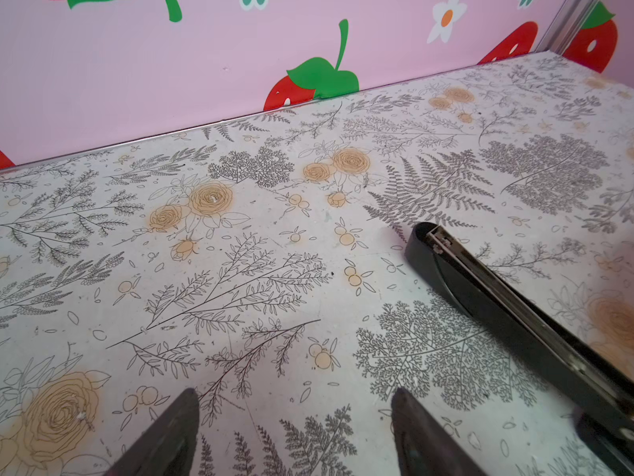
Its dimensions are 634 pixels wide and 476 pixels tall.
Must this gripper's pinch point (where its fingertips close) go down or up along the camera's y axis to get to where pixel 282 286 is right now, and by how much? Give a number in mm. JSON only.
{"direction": "up", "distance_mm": 21}

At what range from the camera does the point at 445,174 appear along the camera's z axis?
28.5 cm

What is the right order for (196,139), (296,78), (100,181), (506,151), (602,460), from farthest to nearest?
(296,78) > (506,151) > (196,139) > (100,181) > (602,460)

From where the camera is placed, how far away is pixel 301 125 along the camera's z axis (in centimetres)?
32.1

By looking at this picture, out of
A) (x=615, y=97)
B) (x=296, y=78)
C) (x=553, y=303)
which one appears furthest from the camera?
(x=615, y=97)

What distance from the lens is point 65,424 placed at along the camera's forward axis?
13.4 cm

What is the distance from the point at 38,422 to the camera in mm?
133

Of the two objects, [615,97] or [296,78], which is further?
[615,97]

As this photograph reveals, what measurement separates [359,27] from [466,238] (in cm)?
28.8

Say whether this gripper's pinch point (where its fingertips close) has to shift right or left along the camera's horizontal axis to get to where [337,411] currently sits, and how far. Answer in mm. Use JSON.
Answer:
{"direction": "right", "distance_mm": 19}

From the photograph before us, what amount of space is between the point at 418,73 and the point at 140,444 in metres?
0.526

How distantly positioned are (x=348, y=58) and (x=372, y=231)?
0.867 ft

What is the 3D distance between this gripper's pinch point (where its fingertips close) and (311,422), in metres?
0.071

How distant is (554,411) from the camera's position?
0.164 m

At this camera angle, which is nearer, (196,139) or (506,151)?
(196,139)

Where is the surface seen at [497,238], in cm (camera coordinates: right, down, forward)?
(15.3, 0.2, 24.0)

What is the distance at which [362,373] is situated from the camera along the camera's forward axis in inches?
6.51

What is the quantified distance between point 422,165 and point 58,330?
336 mm

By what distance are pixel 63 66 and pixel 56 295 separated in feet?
0.686

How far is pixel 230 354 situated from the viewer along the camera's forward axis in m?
0.164

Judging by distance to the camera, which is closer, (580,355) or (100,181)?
(580,355)

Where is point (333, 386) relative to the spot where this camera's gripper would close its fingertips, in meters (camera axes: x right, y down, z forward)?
(0.017, 0.030, 0.068)

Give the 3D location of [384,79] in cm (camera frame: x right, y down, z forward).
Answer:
(10.1, -22.5, 42.6)

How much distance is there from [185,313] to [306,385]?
9.3cm

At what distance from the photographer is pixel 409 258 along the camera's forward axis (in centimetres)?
21.1

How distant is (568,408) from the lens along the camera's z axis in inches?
6.52

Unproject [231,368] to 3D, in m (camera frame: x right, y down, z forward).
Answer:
(-0.054, 0.076, 0.160)
